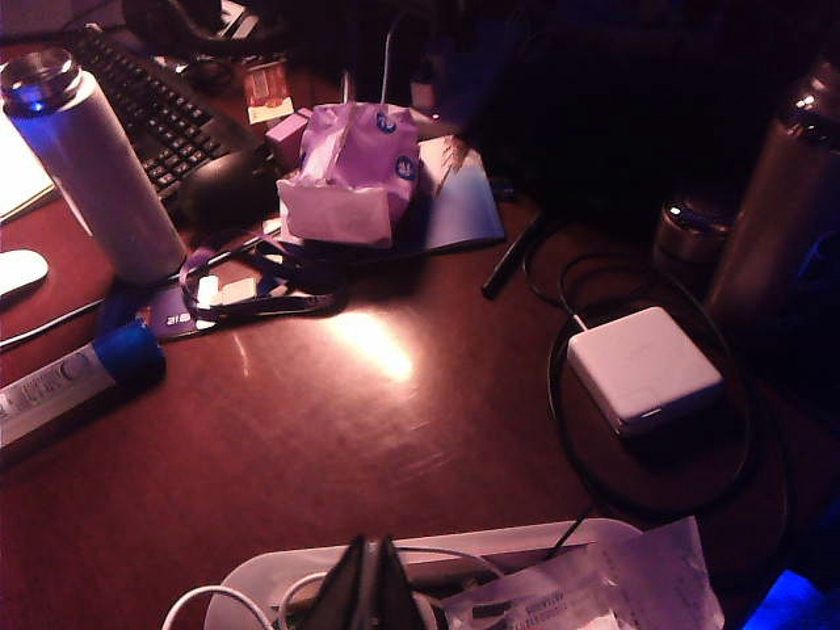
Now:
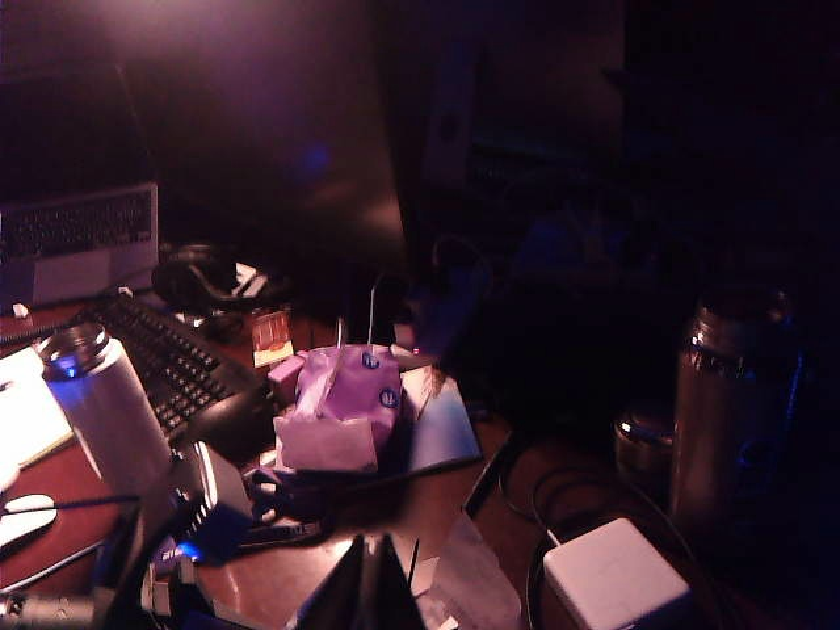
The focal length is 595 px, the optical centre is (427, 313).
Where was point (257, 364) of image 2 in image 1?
[253, 121]
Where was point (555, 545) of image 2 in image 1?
[582, 329]
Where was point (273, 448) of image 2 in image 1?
[277, 216]
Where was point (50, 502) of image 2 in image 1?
[39, 258]
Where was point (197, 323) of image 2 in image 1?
[180, 69]
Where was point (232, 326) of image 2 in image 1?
[221, 76]
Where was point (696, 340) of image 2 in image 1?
[802, 104]
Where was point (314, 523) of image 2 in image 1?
[326, 295]
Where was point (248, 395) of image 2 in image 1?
[246, 155]
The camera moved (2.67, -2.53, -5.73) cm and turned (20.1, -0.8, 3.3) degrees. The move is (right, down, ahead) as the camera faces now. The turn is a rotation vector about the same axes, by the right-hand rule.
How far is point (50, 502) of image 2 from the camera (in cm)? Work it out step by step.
Match in image 1: (39, 258)
Lens distortion: small
Corrected for the turn = (39, 258) rotated by (-20.1, 0.8, -3.3) degrees = (40, 493)
Disparity in x = 40 − 50 = -10 px
Pixels from centre = 40 − 427 = -387 px
Depth = (focal length × move right − pixels from centre × move ahead) / disparity = (595 × 2.67 − (-387) × (-5.73)) / (-10) = (1588.65 − 2217.51) / (-10) = -628.86 / (-10) = 62.9 cm
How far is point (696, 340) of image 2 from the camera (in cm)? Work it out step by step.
Match in image 1: (802, 104)
Lens distortion: small
Corrected for the turn = (802, 104) rotated by (-20.1, 0.8, -3.3) degrees = (784, 300)
Disparity in x = 784 − 696 = 88 px
Pixels from centre = 784 − 427 = 357 px
Depth = (focal length × move right − pixels from centre × move ahead) / disparity = (595 × 2.67 − 357 × (-5.73)) / 88 = (1588.65 − (-2045.61)) / 88 = 3634.26 / 88 = 41.3 cm
